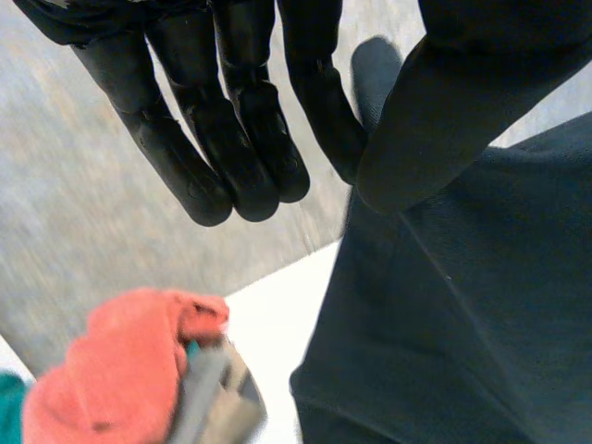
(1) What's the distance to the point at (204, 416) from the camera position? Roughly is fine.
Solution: 36 cm
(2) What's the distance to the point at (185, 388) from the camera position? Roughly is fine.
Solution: 39 cm
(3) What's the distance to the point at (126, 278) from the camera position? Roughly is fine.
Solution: 67 cm
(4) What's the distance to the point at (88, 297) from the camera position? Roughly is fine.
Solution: 65 cm
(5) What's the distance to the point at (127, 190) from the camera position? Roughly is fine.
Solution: 63 cm
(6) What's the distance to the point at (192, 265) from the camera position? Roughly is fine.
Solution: 70 cm
